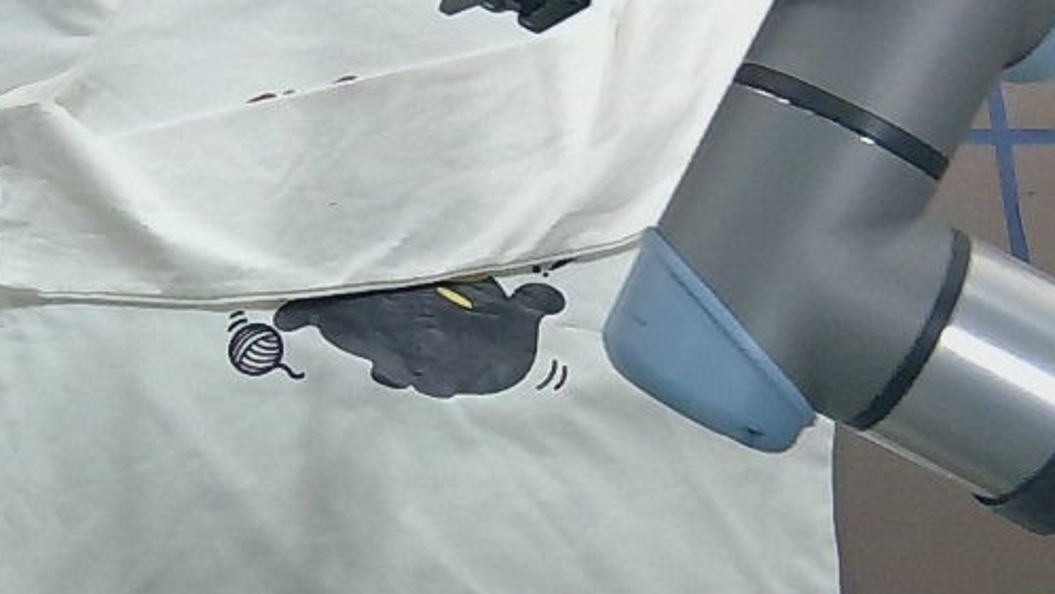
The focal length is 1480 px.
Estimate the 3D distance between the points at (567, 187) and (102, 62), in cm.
29.3
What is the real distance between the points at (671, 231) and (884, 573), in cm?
41.1
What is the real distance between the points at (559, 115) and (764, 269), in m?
0.450
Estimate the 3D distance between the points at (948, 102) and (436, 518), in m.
0.426
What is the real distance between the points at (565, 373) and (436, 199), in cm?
13.1
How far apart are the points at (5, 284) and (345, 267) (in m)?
0.198
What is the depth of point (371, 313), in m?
0.856
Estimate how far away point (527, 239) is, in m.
0.863
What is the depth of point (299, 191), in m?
0.885
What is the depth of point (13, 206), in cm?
87.0
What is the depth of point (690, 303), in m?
0.470
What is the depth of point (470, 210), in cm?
88.4
